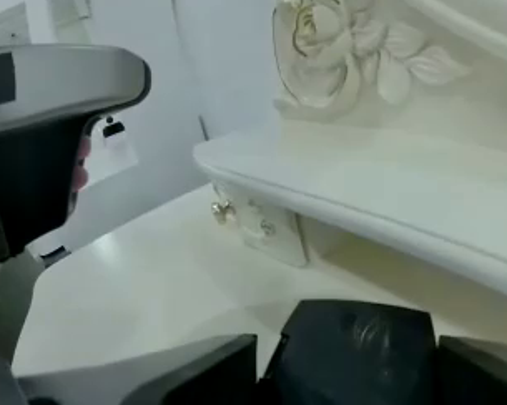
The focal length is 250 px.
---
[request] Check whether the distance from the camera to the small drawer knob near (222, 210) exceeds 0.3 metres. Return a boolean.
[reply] false
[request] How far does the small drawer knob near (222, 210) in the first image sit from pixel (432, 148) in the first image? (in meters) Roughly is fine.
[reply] 0.19 metres
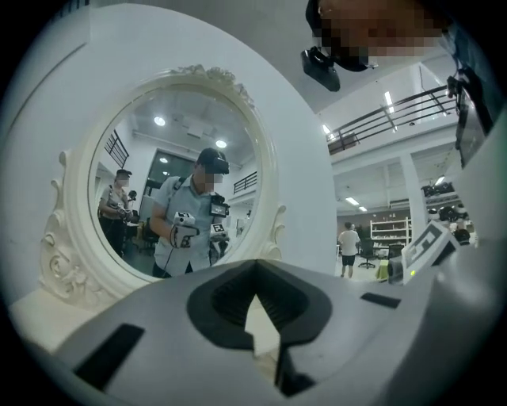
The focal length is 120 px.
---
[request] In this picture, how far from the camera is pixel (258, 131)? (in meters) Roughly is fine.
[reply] 0.37 metres
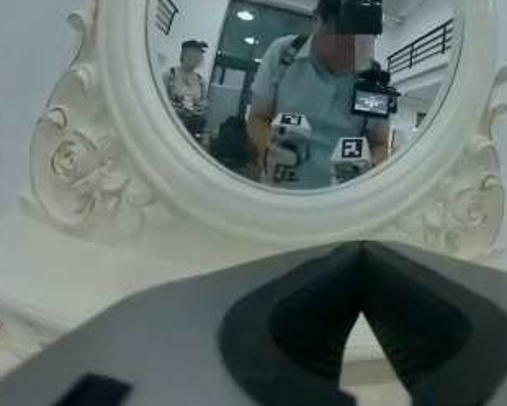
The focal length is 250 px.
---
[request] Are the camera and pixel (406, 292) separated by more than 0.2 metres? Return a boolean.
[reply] false
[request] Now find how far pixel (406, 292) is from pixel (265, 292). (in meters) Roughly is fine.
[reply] 0.05 metres
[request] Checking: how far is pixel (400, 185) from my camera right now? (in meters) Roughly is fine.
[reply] 0.25 metres
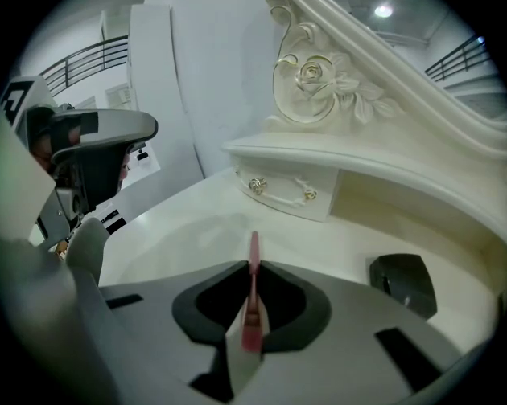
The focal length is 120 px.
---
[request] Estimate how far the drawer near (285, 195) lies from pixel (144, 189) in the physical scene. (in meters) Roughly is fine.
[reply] 0.77 metres
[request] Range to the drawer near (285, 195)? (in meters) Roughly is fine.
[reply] 0.15 metres
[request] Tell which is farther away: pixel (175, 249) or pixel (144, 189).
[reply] pixel (144, 189)
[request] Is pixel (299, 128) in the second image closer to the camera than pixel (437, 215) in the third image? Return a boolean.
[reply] false
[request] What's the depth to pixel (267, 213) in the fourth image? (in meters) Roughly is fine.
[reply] 0.17 metres
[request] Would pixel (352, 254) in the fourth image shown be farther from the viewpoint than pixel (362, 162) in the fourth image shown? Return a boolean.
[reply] true
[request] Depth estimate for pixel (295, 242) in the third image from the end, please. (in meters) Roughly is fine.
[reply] 0.41 metres
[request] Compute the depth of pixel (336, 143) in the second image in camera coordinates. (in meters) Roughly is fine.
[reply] 2.48 metres
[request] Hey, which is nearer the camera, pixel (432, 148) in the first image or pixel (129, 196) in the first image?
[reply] pixel (432, 148) in the first image
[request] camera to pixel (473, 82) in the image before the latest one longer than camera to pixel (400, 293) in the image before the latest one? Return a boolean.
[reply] true
